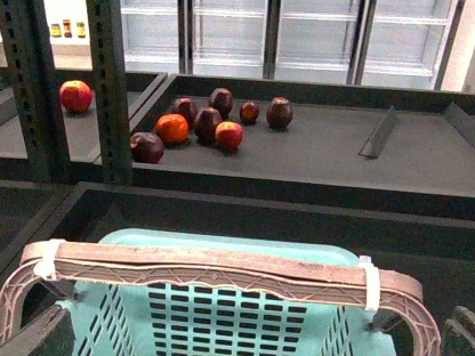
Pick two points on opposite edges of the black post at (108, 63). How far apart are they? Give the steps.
True size ≈ 5.2 cm
Endpoints: (93, 65), (123, 62)
Apparent size = sqrt((123 - 93)^2 + (65 - 62)^2) = 30 px
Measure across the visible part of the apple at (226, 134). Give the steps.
True size ≈ 7.3 cm
Endpoints: (216, 132), (243, 139)
Apparent size = sqrt((243 - 216)^2 + (139 - 132)^2) = 28 px
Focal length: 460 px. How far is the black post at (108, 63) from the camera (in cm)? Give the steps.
Depth = focal length * true size / apparent size = 460 * 5.2 / 30 = 79.7 cm
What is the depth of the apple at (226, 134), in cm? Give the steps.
Depth = focal length * true size / apparent size = 460 * 7.3 / 28 = 119.9 cm
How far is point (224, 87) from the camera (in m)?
1.557
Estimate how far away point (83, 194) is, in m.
0.850
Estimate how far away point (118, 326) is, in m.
0.505
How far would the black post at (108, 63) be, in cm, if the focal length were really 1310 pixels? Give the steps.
Depth = focal length * true size / apparent size = 1310 * 5.2 / 30 = 227.1 cm
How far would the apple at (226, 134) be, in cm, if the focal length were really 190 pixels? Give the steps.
Depth = focal length * true size / apparent size = 190 * 7.3 / 28 = 49.5 cm
